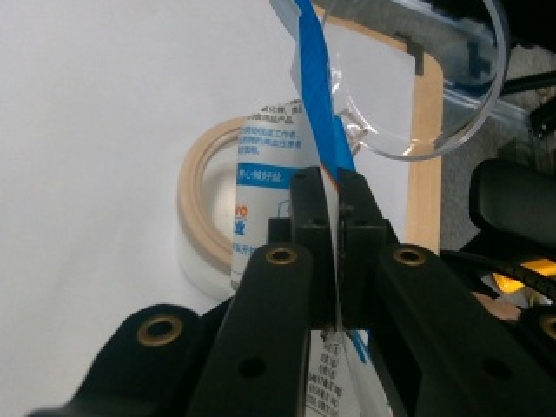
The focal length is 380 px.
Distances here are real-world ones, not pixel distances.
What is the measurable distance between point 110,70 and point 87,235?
0.412ft

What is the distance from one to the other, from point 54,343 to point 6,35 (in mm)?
213

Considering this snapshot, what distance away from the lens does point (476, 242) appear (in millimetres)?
463

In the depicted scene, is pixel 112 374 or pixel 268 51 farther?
pixel 268 51

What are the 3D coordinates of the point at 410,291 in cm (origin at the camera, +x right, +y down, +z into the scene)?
(2.4, 1.5, 6.6)

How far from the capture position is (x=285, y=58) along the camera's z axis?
0.33m

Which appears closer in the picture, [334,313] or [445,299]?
[445,299]

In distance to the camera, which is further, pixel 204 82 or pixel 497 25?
pixel 204 82

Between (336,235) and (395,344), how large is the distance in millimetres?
29

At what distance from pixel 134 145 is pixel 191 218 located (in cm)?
13.0

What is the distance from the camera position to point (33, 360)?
0.683 feet

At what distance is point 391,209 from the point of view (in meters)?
0.30

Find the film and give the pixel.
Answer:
(325, 157)

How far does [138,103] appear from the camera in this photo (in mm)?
278

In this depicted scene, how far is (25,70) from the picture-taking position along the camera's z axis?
265mm

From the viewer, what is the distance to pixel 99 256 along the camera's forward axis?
0.770 ft

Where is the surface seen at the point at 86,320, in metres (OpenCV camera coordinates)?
(-0.109, 0.064, 0.221)

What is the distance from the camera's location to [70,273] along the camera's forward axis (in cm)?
22.7
